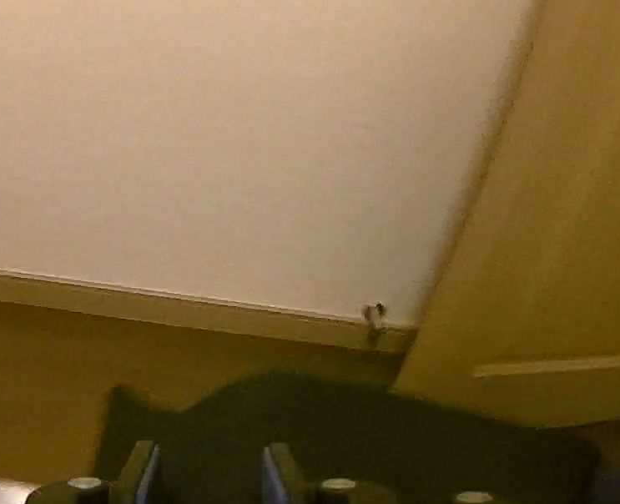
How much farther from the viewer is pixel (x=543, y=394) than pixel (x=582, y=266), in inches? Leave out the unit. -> 7.5
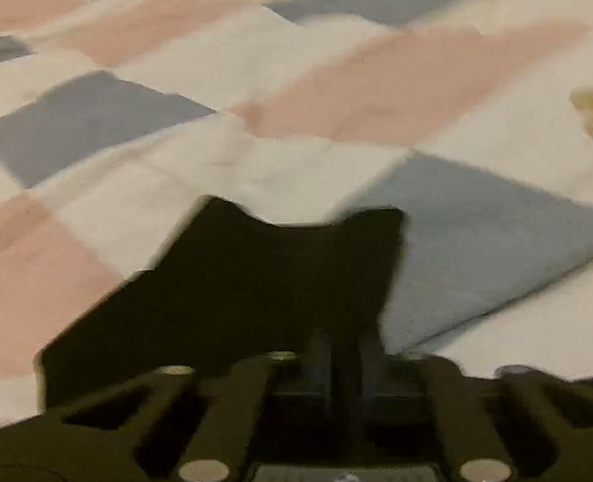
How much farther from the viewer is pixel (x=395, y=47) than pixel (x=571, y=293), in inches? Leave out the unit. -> 4.1
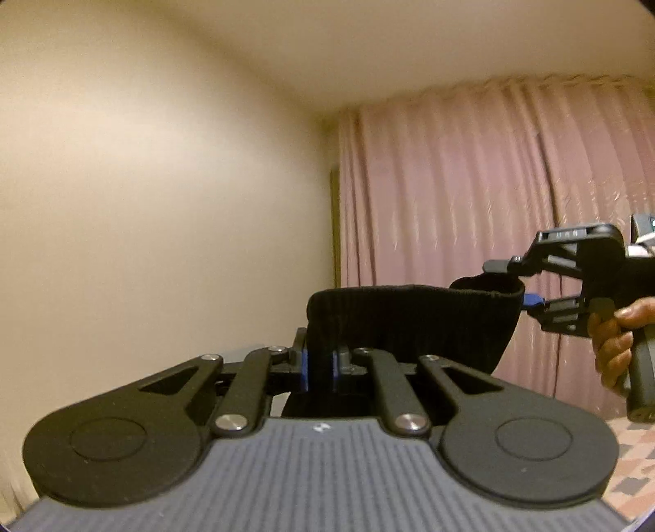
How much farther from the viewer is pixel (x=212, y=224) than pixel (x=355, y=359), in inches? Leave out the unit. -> 42.1
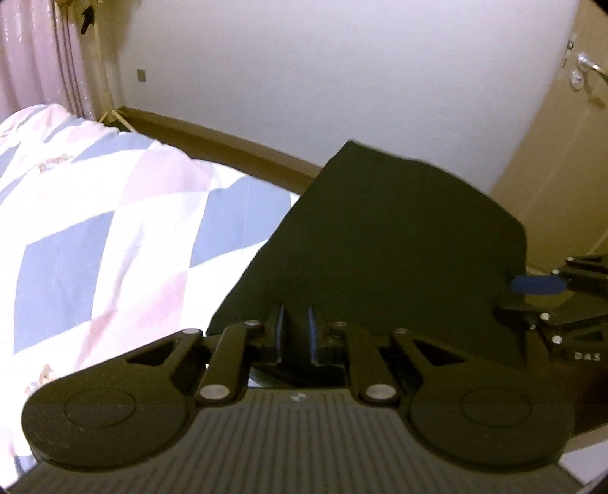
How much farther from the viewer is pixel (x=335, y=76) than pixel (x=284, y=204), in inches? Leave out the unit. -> 22.2
